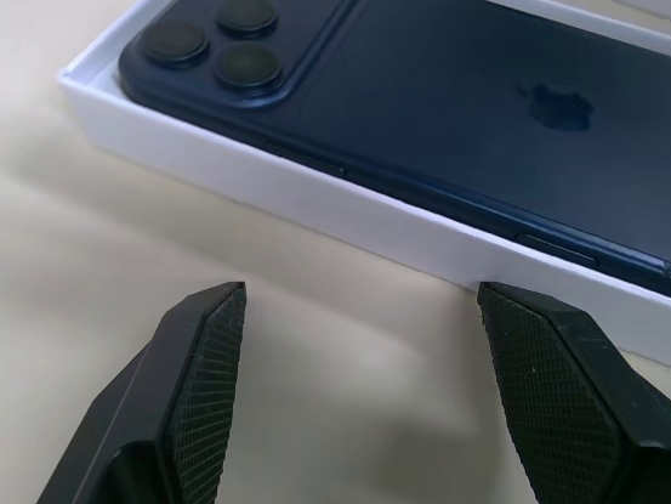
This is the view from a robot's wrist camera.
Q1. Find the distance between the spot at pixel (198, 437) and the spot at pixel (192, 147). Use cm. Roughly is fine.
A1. About 6 cm.

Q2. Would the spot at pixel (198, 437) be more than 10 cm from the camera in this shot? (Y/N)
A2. N

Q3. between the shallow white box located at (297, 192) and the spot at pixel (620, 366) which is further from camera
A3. Farther: the shallow white box located at (297, 192)

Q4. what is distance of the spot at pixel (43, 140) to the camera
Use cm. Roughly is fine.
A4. The camera is 12 cm from the spot at pixel (43, 140).

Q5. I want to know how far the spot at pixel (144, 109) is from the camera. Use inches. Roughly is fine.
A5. The camera is 4 in from the spot at pixel (144, 109).

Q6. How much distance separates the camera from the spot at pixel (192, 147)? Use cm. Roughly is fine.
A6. The spot at pixel (192, 147) sits about 10 cm away.

